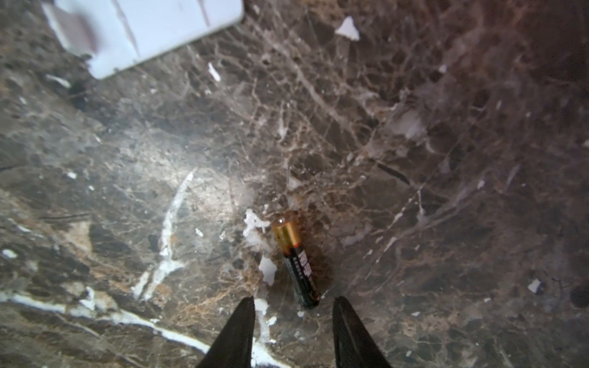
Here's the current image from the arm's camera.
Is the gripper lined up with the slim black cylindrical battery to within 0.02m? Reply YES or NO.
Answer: NO.
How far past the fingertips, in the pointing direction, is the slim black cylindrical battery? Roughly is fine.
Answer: Looks like 0.01m.
